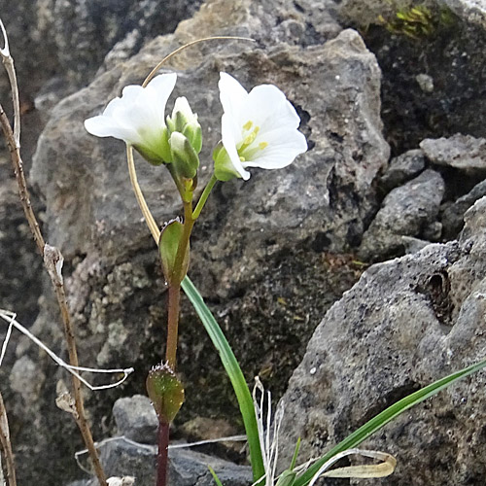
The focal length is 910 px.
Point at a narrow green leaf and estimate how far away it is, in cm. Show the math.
Position in the image: (231, 374)
Edges: (187, 277), (264, 471)
Span in pixels = sqrt((264 - 187)**2 + (471 - 277)**2) = 209 px
Actual span ~ 2.7 cm
Distance from the camera = focal length * actual span / span in pixels = 910 * 2.7 / 209 = 11.8 cm
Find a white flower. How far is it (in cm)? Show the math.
Position in the image: (256, 129)
Edges: (232, 77), (262, 168)
Span in pixels = sqrt((262 - 232)**2 + (168 - 77)**2) = 96 px
Actual span ~ 1.1 cm
Distance from the camera = focal length * actual span / span in pixels = 910 * 1.1 / 96 = 10.4 cm
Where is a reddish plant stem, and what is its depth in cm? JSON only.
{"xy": [172, 325], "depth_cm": 10.3}
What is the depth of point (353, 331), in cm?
11.8
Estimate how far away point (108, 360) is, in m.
0.155
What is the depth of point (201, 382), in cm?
15.3
